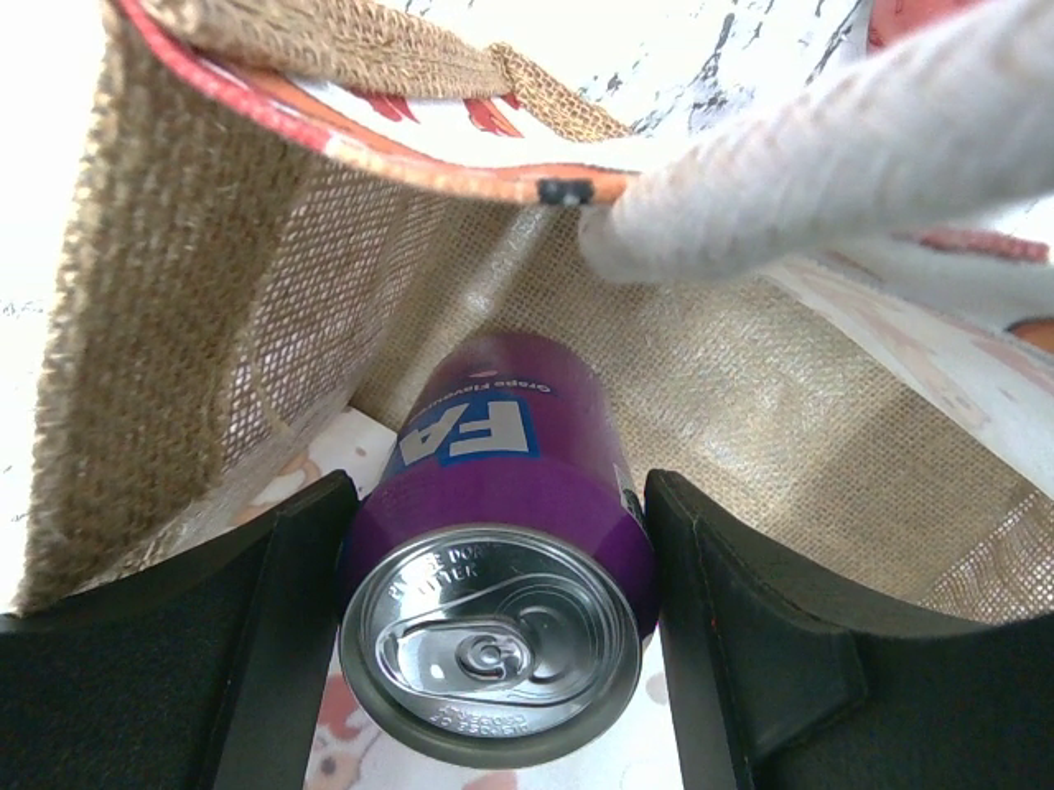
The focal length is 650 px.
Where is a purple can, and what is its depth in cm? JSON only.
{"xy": [499, 558], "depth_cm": 10.2}
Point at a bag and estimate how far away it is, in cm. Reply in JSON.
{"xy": [284, 246], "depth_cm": 9.7}
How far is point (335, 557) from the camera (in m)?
0.127
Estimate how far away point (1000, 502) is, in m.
0.211
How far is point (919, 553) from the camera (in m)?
0.222
